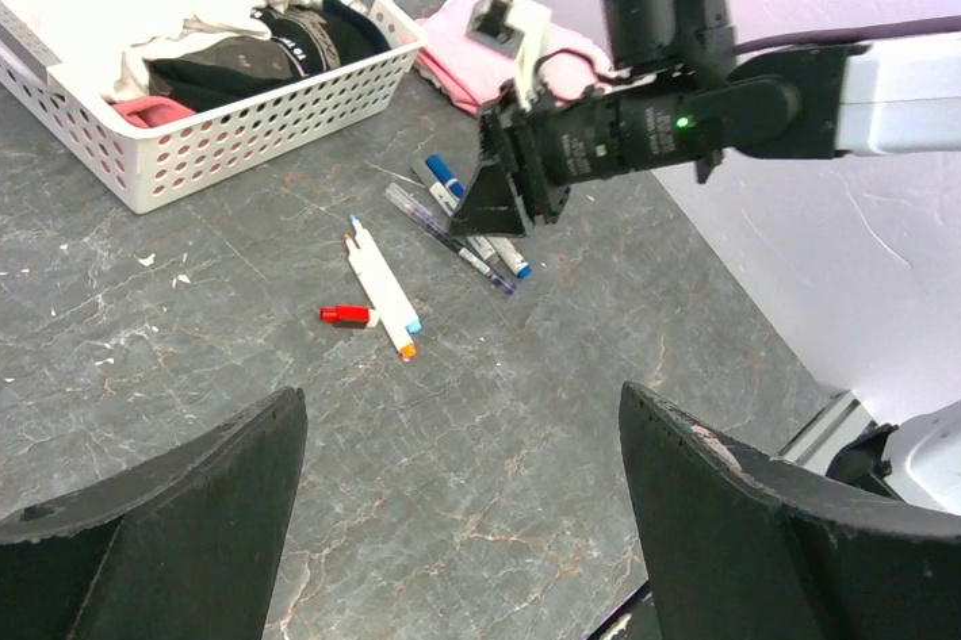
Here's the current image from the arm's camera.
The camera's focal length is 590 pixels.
Q: Would you agree or disagree that, from the camera's view, the blue-ended pen at (521, 269) is not on the gripper's left? Answer in JSON.
A: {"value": "agree"}
Q: If an object sitting exactly at the photo's centre swapped places with the basket at (159, 163), which way would that object move, right or left? Answer in JSON.
A: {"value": "left"}
